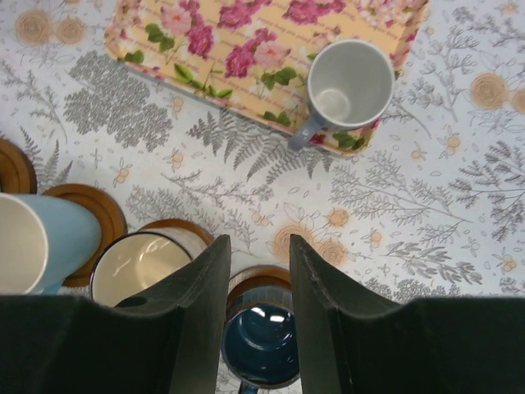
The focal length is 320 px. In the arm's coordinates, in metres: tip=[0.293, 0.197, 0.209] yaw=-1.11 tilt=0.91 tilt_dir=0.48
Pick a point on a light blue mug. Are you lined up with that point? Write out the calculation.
Light blue mug: at (350, 75)
Spot straight below the gripper: (266, 225)
Gap right in the picture ≈ 0.078 m
Gap up in the picture ≈ 0.138 m
Picture right, in the arm's axes = (cos(yaw), sin(yaw)) = (cos(-1.11), sin(-1.11)) = (0.445, -0.896)
Picture up, in the arm's axes = (-sin(yaw), cos(yaw)) = (0.896, 0.445)
Move = gap right × picture right + gap up × picture up = 0.078 × (0.445, -0.896) + 0.138 × (0.896, 0.445) = (0.158, -0.008) m
New position = tip + move = (0.293, 0.197) + (0.158, -0.008) = (0.451, 0.189) m
Distance to move = √(0.158² + (-0.008)²) = 0.158 m
Lined up (within 0.02 m)? 0.158 ≥ 0.02, so no
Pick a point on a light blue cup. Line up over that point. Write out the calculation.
Light blue cup: at (50, 234)
Spot straight below the gripper: (266, 225)
Gap right in the picture ≈ -0.159 m
Gap up in the picture ≈ -0.003 m
Picture right, in the arm's axes = (cos(yaw), sin(yaw)) = (cos(-1.11), sin(-1.11)) = (0.445, -0.896)
Picture up, in the arm's axes = (-sin(yaw), cos(yaw)) = (0.896, 0.445)
Move = gap right × picture right + gap up × picture up = -0.159 × (0.445, -0.896) + (-0.003) × (0.896, 0.445) = (-0.073, 0.141) m
New position = tip + move = (0.293, 0.197) + (-0.073, 0.141) = (0.220, 0.338) m
Distance to move = √((-0.073)² + 0.141²) = 0.159 m
Already lined up (within 0.02 m)? 0.159 ≥ 0.02, so no
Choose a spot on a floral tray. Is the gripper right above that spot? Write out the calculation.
Floral tray: at (239, 53)
Spot straight below the gripper: (266, 225)
Gap right in the picture ≈ -0.027 m
Gap up in the picture ≈ 0.181 m
Picture right, in the arm's axes = (cos(yaw), sin(yaw)) = (cos(-1.11), sin(-1.11)) = (0.445, -0.896)
Picture up, in the arm's axes = (-sin(yaw), cos(yaw)) = (0.896, 0.445)
Move = gap right × picture right + gap up × picture up = -0.027 × (0.445, -0.896) + 0.181 × (0.896, 0.445) = (0.150, 0.105) m
New position = tip + move = (0.293, 0.197) + (0.150, 0.105) = (0.443, 0.302) m
Distance to move = √(0.150² + 0.105²) = 0.183 m
Lined up (within 0.02 m)? 0.183 ≥ 0.02, so no
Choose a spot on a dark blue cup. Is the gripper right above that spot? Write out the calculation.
Dark blue cup: at (259, 341)
Spot straight below the gripper: (266, 225)
Gap right in the picture ≈ -0.006 m
Gap up in the picture ≈ -0.119 m
Picture right, in the arm's axes = (cos(yaw), sin(yaw)) = (cos(-1.11), sin(-1.11)) = (0.445, -0.896)
Picture up, in the arm's axes = (-sin(yaw), cos(yaw)) = (0.896, 0.445)
Move = gap right × picture right + gap up × picture up = -0.006 × (0.445, -0.896) + (-0.119) × (0.896, 0.445) = (-0.109, -0.048) m
New position = tip + move = (0.293, 0.197) + (-0.109, -0.048) = (0.184, 0.149) m
Distance to move = √((-0.109)² + (-0.048)²) = 0.119 m
Lined up (within 0.02 m)? 0.119 ≥ 0.02, so no
